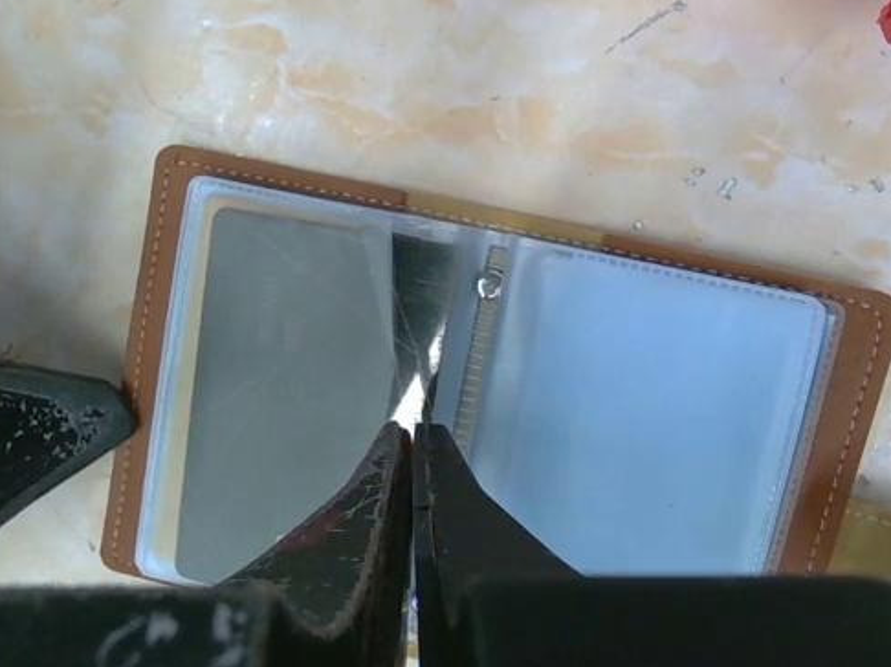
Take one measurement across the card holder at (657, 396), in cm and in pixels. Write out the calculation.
Real size ≈ 16.4 cm
Edge pixels: (128, 354), (848, 496)
Size in pixels = √((848 − 128)² + (496 − 354)²) = 734 px
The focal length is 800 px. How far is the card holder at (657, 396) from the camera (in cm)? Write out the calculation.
Depth = focal length × real size / size in pixels = 800 × 16.4 / 734 = 17.9 cm
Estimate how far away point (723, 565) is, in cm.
16.9
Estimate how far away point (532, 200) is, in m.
0.169
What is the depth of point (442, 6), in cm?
16.8
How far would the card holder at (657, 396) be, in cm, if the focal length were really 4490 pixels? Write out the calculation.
Depth = focal length × real size / size in pixels = 4490 × 16.4 / 734 = 100.3 cm
